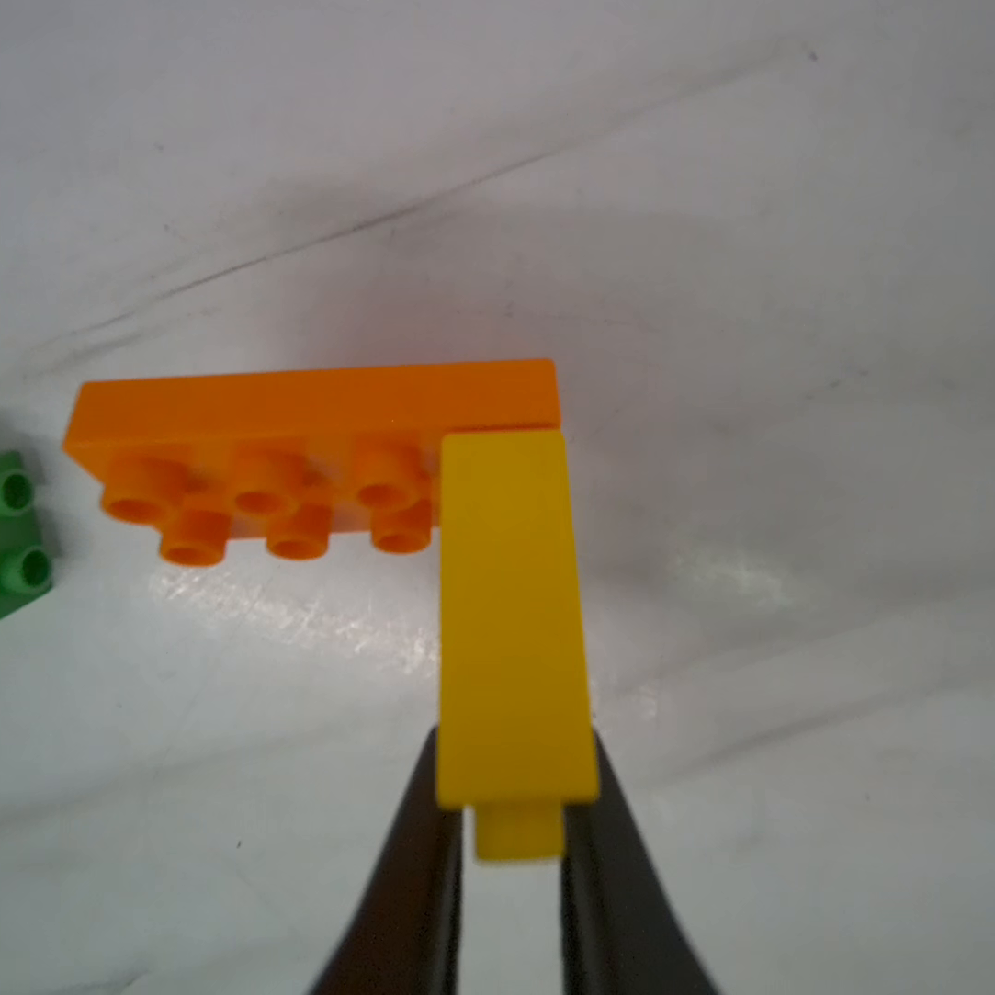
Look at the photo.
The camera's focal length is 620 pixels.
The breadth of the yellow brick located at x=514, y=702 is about 0.6in.
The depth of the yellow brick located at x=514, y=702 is 2.7in.
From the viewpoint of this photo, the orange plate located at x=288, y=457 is 3.5in away.
